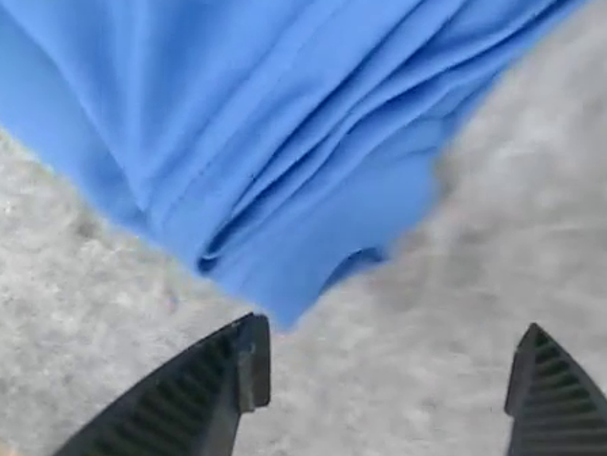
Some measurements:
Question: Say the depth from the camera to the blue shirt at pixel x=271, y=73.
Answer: 151 millimetres

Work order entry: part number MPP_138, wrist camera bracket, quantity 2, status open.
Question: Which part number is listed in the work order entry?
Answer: The part number listed is MPP_138.

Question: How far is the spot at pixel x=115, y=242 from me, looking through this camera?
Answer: 177 millimetres

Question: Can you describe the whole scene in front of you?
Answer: A piece of blue fabric with folds and a line of stitching comes down from the top of the view to a rough point. It lies on a mottled grey surface. Two dark, ridged gripper fingers reach in from the bottom, open and apart from each other.

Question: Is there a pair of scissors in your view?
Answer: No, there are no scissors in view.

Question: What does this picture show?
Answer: It shows folded blue cloth on a speckled grey surface, with the two dark fingers of a gripper in front of it.

